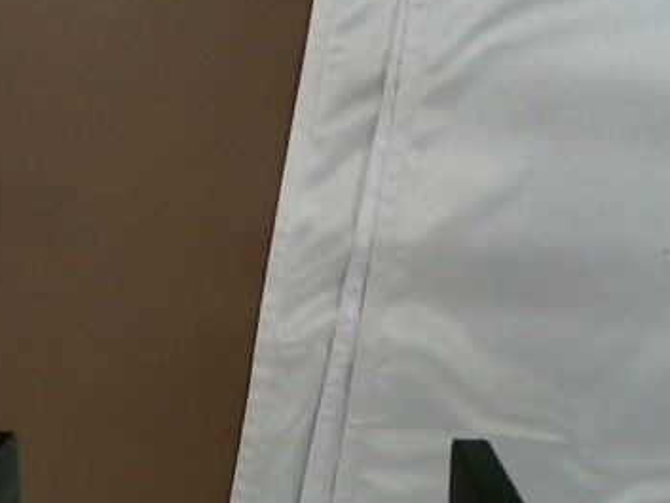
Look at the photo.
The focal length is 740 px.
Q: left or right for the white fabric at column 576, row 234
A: Right!
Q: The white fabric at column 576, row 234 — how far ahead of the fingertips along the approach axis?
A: Looks like 0.242 meters.
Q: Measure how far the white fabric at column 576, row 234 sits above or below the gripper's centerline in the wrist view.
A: Shift 0.019 meters up to line up.
